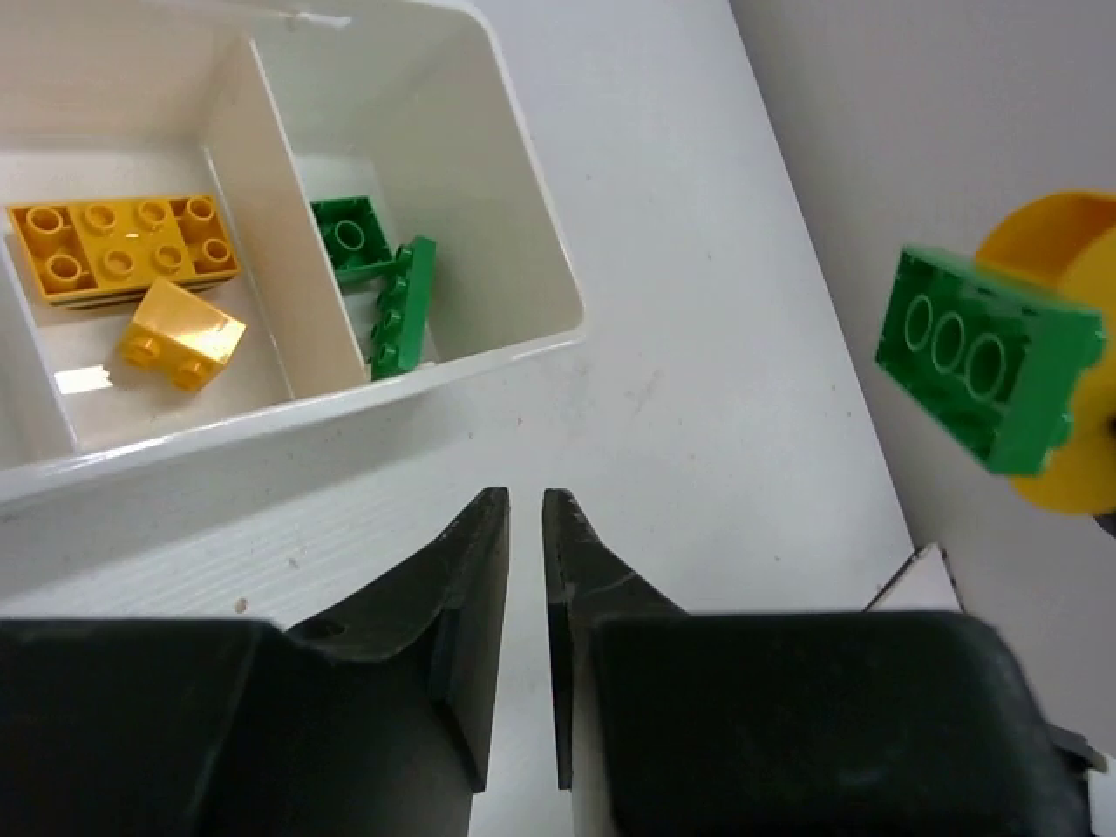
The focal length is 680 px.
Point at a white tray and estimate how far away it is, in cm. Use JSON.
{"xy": [133, 96], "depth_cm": 23.5}
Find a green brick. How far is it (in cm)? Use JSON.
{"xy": [405, 297], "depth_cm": 28.5}
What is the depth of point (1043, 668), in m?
0.626
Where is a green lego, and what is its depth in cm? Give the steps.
Location: (351, 231)
Edge pixels: (340, 199), (368, 280)
Span in the image = sqrt((368 - 340)^2 + (280 - 199)^2) = 86 px
Real span ≈ 3.5 cm
Distance = focal length * real span / span in the image = 680 * 3.5 / 86 = 27.7 cm
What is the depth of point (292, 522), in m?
0.270
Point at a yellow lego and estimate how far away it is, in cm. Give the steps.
Location: (176, 332)
Edge pixels: (163, 369), (202, 301)
Span in the image = sqrt((202 - 163)^2 + (369 - 301)^2) = 78 px
Real span ≈ 2.7 cm
Distance = focal length * real span / span in the image = 680 * 2.7 / 78 = 23.5 cm
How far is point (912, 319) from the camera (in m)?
0.159
